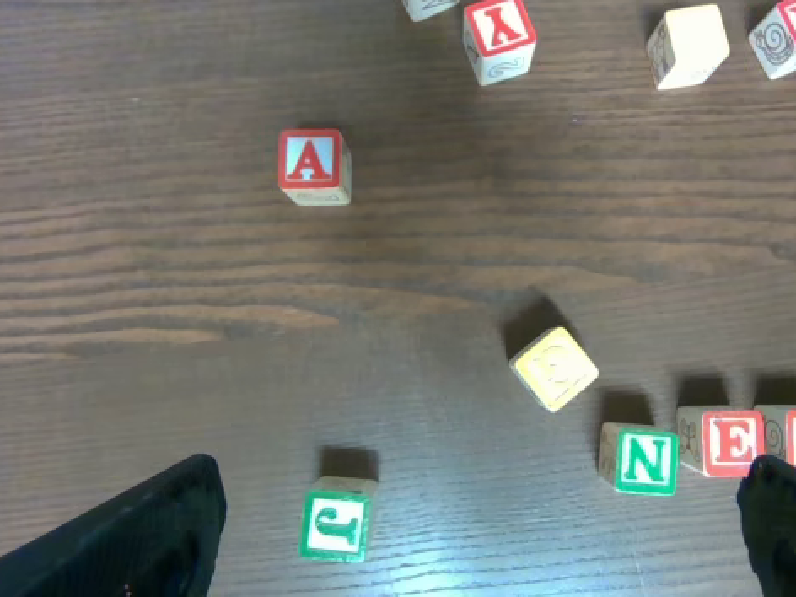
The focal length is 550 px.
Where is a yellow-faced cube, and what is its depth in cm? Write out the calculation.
Pixel: (553, 368)
Endpoints: (532, 341), (577, 395)
Apparent size = sqrt((577 - 532)^2 + (395 - 341)^2) = 70 px
True size: about 3.3 cm
Distance = focal length * true size / apparent size = 550 * 3.3 / 70 = 25.9 cm
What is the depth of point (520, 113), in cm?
30.5
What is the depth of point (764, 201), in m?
0.306
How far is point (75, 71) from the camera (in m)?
0.295
